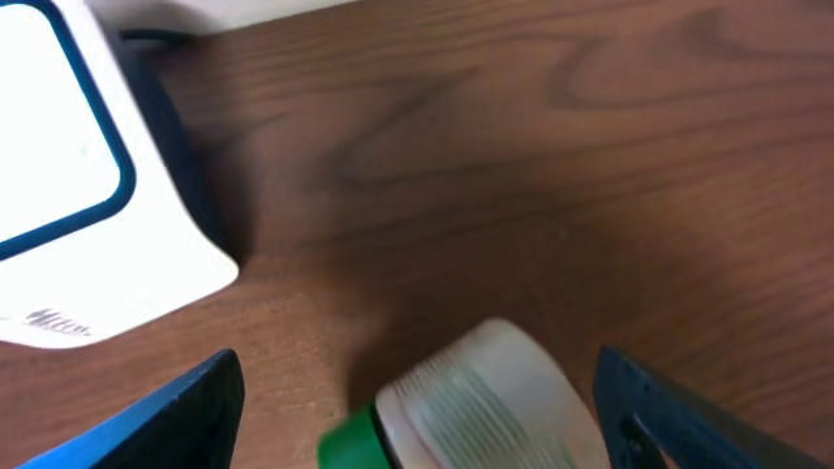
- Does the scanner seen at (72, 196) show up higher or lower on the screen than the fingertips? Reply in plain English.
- In the picture, the scanner seen at (72, 196) appears higher than the fingertips.
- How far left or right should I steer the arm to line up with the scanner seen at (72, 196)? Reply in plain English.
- Close to 11.4 cm to the left.
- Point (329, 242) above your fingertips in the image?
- Yes.
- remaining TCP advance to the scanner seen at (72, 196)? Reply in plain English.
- Looks like 6.0 cm.
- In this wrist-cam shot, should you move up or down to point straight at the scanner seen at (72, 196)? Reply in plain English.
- Camera frame says up.
